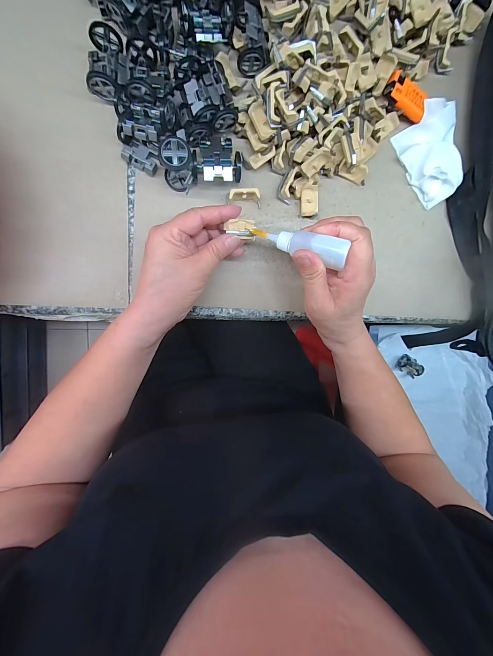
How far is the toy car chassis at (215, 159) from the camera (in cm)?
27.2
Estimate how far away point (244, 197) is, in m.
0.277
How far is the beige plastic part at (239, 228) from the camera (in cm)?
26.4
